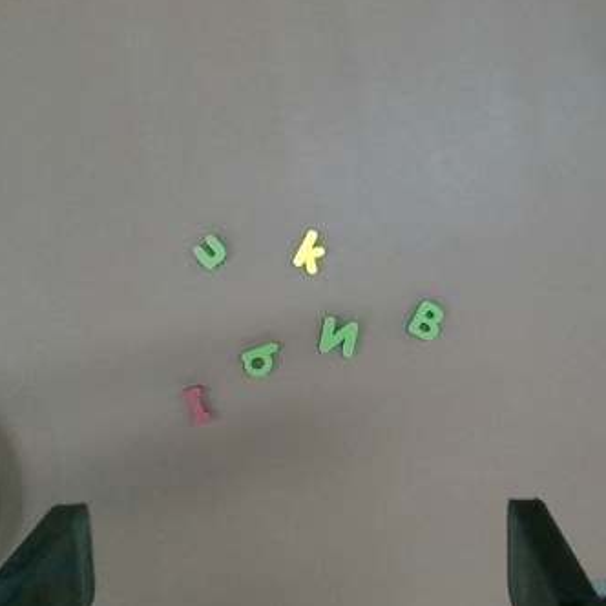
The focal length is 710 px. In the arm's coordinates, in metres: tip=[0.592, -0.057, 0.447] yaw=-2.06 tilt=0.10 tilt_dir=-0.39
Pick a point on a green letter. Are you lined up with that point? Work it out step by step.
Green letter: pixel (333, 334)
Going straight down, the gripper lands at: (335, 315)
Offset right in the picture ≈ -0.002 m
Offset up in the picture ≈ -0.017 m
Picture right, in the arm's axes = (cos(yaw), sin(yaw)) = (cos(-2.06), sin(-2.06)) = (-0.470, -0.883)
Picture up, in the arm's axes = (-sin(yaw), cos(yaw)) = (0.883, -0.470)
Move = offset right × picture right + offset up × picture up = -0.002 × (-0.470, -0.883) + (-0.017) × (0.883, -0.470) = (-0.014, 0.010) m
New position = tip + move = (0.592, -0.057) + (-0.014, 0.010) = (0.578, -0.047) m
Distance to move = √((-0.014)² + 0.010²) = 0.017 m
Lined up (within 0.02 m)? 0.017 < 0.02, so yes
